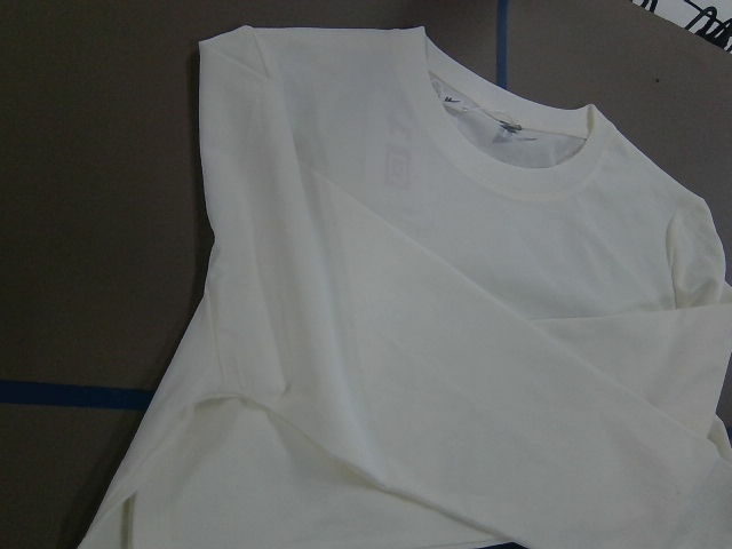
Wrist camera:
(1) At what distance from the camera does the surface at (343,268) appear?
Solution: From the lens, the surface at (343,268) is about 32.3 centimetres away.
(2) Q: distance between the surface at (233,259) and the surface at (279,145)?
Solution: distance from the surface at (233,259) to the surface at (279,145) is roughly 7.7 centimetres
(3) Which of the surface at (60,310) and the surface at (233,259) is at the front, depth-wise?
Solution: For the surface at (60,310) versus the surface at (233,259), closer to the camera is the surface at (60,310).
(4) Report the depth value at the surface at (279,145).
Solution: The z-distance from the camera to the surface at (279,145) is 32.1 centimetres.
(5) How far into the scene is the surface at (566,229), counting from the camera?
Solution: The surface at (566,229) sits 41.2 centimetres from the camera.
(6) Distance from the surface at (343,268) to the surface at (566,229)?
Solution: The surface at (566,229) and the surface at (343,268) sit about 19.3 centimetres from each other.
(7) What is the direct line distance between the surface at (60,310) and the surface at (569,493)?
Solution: In the real scene, the surface at (60,310) and the surface at (569,493) are separated by 32.9 centimetres, point to point.
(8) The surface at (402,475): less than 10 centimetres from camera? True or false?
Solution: False
